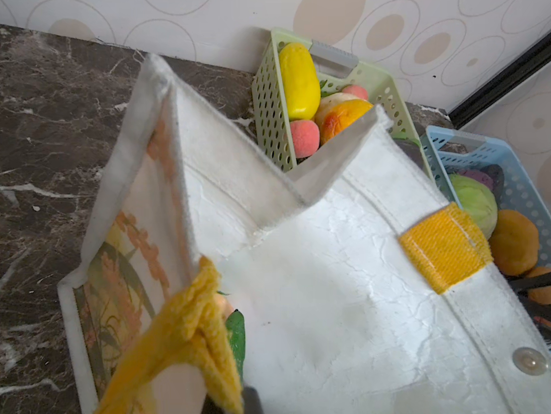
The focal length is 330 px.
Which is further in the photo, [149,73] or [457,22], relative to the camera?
[457,22]

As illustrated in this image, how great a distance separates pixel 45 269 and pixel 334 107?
34.6 cm

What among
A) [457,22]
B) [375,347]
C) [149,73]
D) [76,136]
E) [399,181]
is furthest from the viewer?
[457,22]

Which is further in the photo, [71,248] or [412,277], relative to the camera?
[71,248]

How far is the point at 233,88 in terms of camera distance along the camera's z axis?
48.0cm

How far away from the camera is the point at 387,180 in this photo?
0.206 meters

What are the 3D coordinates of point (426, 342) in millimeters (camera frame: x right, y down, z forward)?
(98, 85, 236)

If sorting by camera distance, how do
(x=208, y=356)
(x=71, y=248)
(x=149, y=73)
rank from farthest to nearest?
(x=71, y=248) → (x=149, y=73) → (x=208, y=356)

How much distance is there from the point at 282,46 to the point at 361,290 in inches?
13.16

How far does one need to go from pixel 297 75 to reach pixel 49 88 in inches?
11.05

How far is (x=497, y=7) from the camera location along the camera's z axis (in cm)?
58.9

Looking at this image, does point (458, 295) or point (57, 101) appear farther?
point (57, 101)

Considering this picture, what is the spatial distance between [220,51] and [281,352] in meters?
0.400

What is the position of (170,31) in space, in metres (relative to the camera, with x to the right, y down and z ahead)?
(-0.144, -0.221, 0.442)

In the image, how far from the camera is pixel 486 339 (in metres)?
0.220

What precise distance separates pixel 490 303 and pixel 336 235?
0.312ft

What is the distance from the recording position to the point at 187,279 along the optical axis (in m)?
0.097

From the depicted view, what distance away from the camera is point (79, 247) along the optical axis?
0.927 feet

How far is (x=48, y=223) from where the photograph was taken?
0.279 meters

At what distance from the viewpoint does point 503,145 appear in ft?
1.938

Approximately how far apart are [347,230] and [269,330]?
0.114 meters

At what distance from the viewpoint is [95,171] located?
32.3 centimetres

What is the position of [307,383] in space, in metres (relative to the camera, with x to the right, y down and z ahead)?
(0.025, 0.138, 0.279)
